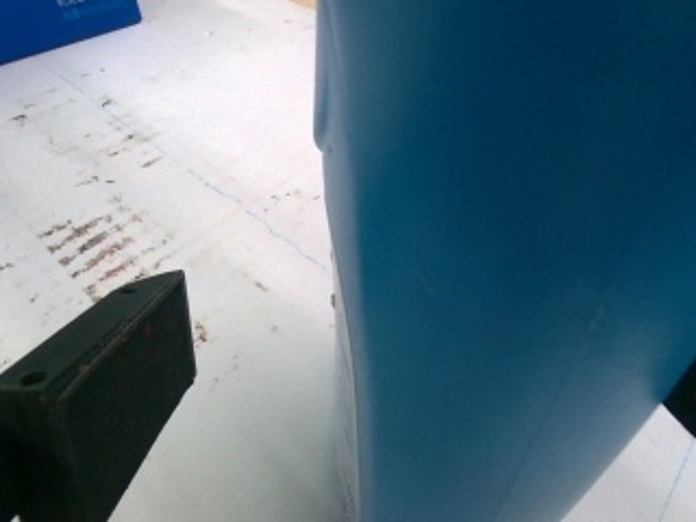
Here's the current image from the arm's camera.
> Depth to pixel <20, 307>, please. Use centimetres. Number only.
19.6
> Depth to pixel <322, 362>, please. Use centimetres. Number only.
17.8
> Depth to pixel <283, 220>, please. Use centimetres. Number only.
23.1
